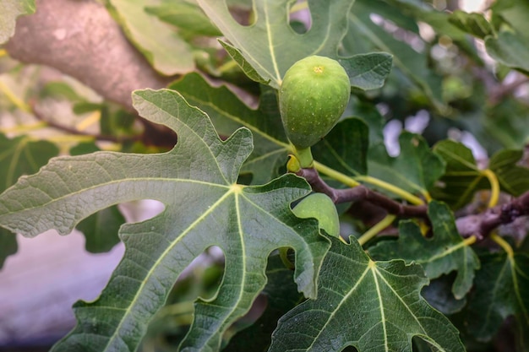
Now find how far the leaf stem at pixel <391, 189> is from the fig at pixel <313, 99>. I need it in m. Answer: 0.114 m.
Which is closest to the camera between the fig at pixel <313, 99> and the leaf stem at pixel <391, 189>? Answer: The fig.
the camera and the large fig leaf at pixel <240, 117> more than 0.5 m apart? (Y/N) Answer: N.
